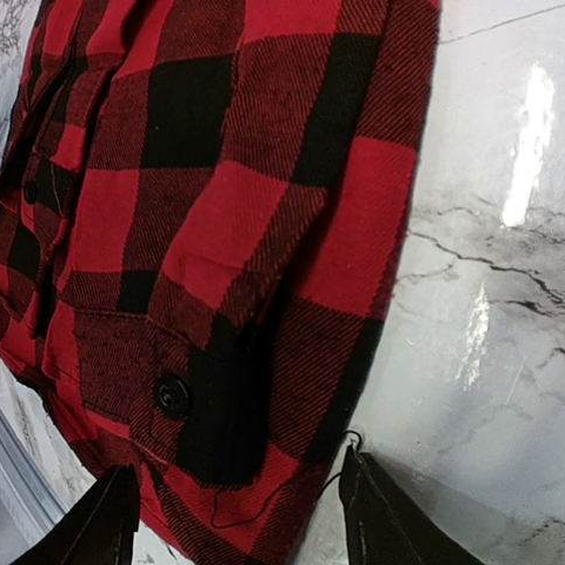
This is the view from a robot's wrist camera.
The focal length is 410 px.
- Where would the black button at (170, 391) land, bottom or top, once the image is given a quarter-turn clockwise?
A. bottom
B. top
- B
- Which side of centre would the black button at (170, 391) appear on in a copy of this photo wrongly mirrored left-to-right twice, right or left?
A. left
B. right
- A
